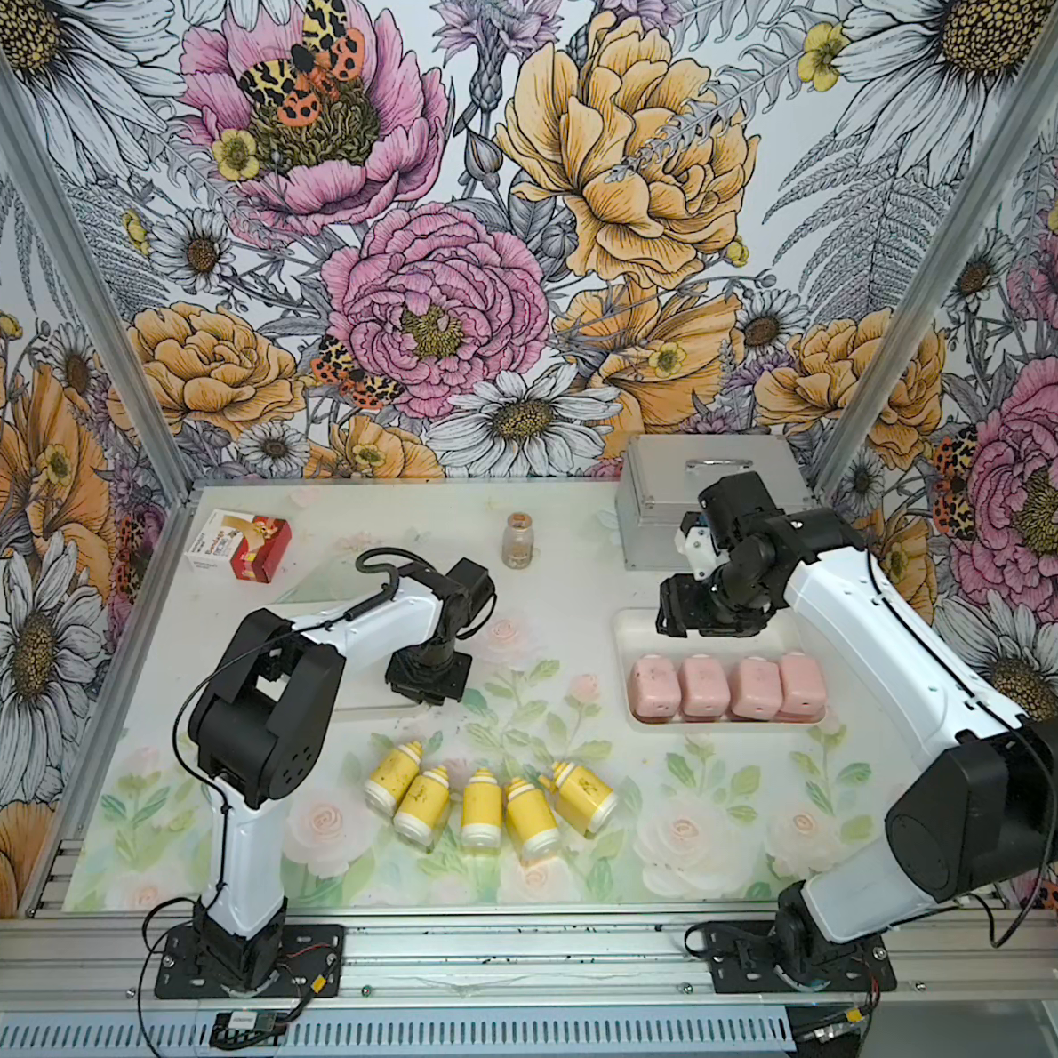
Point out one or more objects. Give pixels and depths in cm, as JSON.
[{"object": "small clear glass bottle", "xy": [518, 531], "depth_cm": 105.5}, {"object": "aluminium front rail", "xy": [519, 957], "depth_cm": 77.3}]
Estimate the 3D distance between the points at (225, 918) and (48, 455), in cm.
63.0
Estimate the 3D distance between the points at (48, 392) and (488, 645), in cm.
69.6
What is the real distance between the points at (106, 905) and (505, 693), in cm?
55.1
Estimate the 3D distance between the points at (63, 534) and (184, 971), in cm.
57.0
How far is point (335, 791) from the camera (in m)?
0.879
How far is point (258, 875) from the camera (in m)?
0.616
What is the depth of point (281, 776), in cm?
52.4
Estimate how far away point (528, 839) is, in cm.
76.9
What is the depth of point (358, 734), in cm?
93.2
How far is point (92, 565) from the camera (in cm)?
99.3
